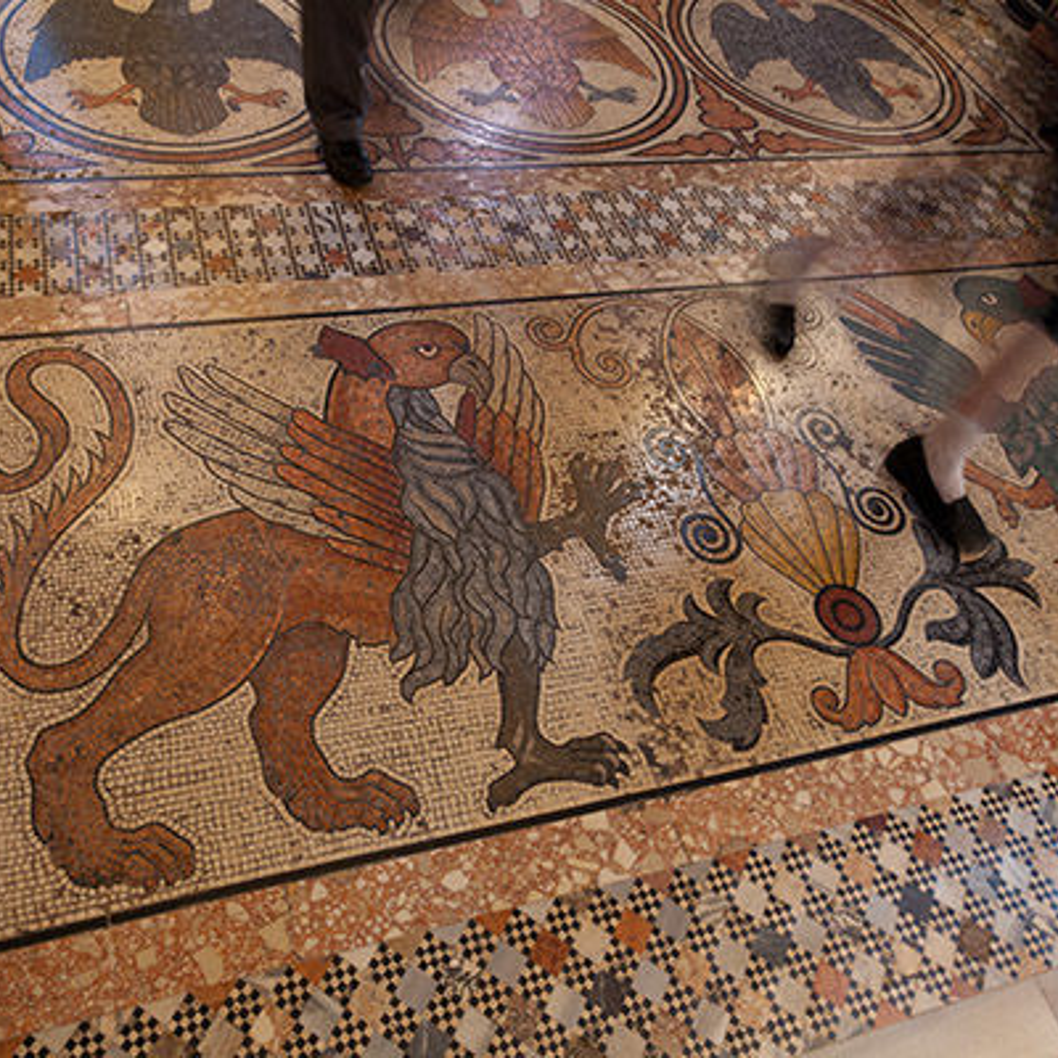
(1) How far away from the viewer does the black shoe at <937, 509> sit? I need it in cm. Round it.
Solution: Around 181 cm
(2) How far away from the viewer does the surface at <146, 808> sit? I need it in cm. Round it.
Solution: Around 138 cm
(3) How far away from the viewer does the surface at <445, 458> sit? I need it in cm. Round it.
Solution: Around 175 cm
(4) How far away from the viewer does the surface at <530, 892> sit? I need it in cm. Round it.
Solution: Around 139 cm
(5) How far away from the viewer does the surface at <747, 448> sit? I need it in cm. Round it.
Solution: Around 185 cm
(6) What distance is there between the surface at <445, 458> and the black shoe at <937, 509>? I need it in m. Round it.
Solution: Around 0.88 m
